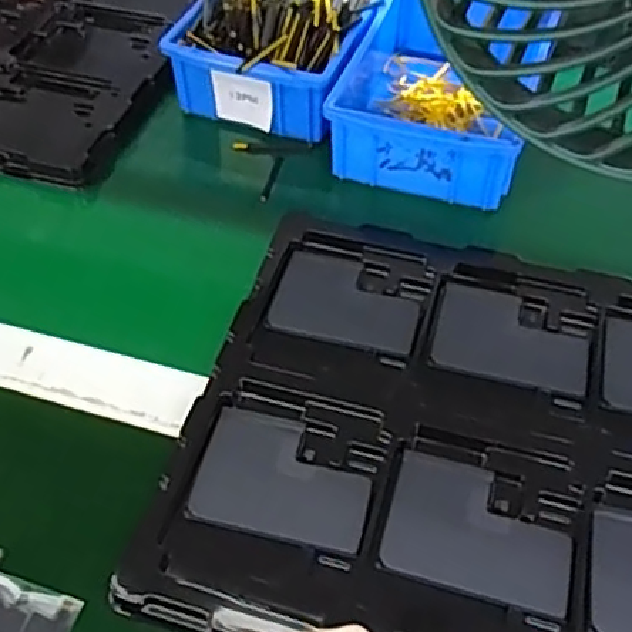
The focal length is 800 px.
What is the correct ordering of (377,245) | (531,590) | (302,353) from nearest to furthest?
(531,590), (302,353), (377,245)

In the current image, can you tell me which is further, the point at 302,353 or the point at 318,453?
the point at 302,353

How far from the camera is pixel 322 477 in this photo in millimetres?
424

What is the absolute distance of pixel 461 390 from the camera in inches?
18.03

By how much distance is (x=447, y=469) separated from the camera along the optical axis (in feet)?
1.398

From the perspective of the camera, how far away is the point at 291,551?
395mm

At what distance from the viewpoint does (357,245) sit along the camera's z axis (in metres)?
0.538

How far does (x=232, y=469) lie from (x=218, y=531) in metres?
0.036

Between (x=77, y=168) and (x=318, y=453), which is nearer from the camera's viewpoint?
(x=318, y=453)

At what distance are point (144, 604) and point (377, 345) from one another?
0.201 m

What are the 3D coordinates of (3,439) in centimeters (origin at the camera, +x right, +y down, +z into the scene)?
(-17.4, 6.9, 44.1)

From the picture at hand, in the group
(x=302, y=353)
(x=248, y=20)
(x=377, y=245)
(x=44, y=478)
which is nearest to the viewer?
(x=44, y=478)

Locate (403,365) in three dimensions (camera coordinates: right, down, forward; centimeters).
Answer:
(5.1, 2.9, 47.4)

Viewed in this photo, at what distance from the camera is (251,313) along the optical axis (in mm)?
493

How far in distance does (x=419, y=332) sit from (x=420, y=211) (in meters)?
0.132

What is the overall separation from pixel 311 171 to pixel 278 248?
0.109 meters

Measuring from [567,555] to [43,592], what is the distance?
25.8 cm

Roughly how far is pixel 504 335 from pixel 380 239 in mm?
107

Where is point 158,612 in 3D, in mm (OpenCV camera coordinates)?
(-74, 139, 371)

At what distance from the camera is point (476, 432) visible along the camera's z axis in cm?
43.8

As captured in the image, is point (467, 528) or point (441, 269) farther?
point (441, 269)

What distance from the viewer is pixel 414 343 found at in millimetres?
484

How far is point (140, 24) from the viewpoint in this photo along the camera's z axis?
2.391 ft
